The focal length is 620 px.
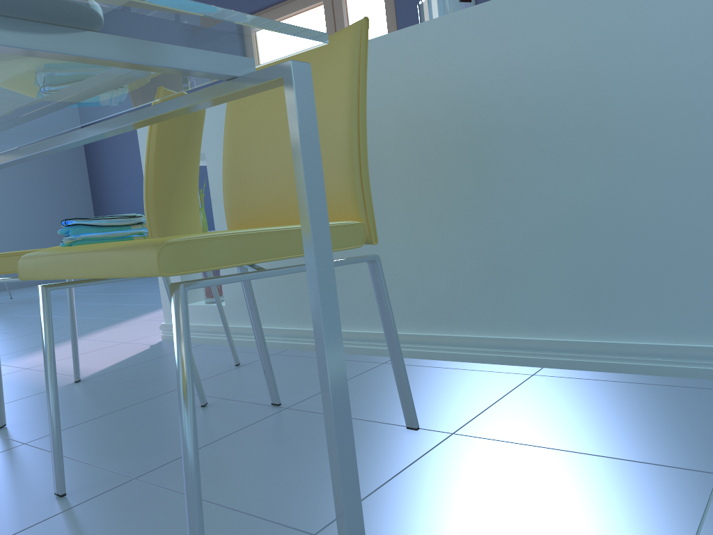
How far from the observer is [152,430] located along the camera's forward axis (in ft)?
4.02

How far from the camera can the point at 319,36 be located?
0.68 m

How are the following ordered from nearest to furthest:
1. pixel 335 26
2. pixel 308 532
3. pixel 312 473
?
pixel 308 532 → pixel 312 473 → pixel 335 26

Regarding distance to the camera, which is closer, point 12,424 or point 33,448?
point 33,448

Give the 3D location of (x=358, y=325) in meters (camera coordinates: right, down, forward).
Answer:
(0.01, 0.16, 1.67)

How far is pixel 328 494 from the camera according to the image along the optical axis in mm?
862

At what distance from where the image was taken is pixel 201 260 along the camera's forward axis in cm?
73

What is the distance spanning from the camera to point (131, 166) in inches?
234

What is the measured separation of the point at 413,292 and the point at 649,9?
0.78m

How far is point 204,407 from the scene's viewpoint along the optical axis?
1342 mm

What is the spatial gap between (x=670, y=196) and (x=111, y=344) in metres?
1.90

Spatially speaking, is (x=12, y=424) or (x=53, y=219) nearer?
(x=12, y=424)

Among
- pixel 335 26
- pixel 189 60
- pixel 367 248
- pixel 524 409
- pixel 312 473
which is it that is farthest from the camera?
pixel 335 26

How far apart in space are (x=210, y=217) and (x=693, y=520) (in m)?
4.99

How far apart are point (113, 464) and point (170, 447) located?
10cm

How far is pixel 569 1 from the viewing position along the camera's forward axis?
4.02 ft

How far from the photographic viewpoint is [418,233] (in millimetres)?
1514

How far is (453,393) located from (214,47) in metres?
0.84

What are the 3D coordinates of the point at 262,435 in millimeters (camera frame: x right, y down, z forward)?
(-173, 307, 1132)

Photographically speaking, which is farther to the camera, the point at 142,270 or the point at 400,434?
the point at 400,434

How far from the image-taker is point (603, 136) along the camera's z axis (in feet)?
4.01

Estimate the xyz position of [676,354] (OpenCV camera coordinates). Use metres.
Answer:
(0.61, 0.17, 1.18)

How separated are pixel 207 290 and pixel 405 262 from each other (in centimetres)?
81
